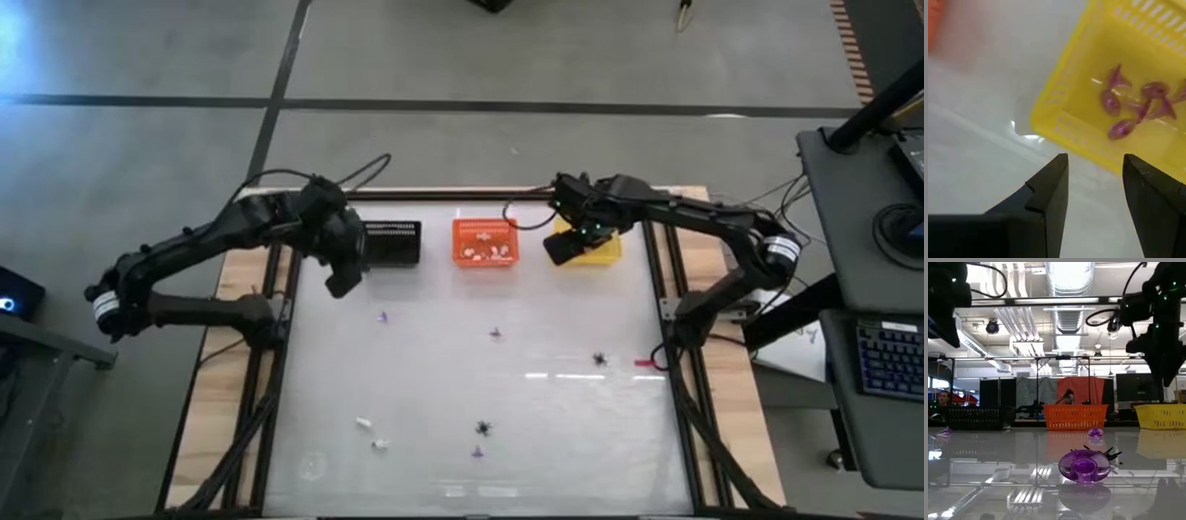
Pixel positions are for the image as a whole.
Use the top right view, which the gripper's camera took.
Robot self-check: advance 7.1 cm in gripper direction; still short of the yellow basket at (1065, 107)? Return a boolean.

true

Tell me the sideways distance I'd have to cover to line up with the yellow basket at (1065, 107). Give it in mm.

left: 23

